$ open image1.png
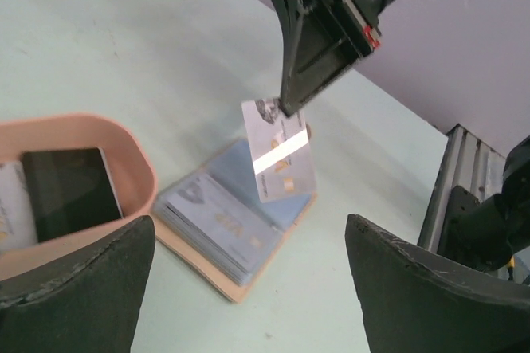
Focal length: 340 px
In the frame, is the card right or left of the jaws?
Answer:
right
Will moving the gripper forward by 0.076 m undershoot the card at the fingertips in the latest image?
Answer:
yes
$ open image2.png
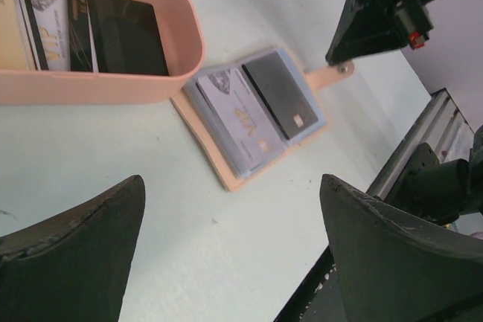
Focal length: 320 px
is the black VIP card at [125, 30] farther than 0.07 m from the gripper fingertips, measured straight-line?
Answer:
yes
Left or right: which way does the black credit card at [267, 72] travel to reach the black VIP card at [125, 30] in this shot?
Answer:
left
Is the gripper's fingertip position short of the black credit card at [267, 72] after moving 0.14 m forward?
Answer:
yes
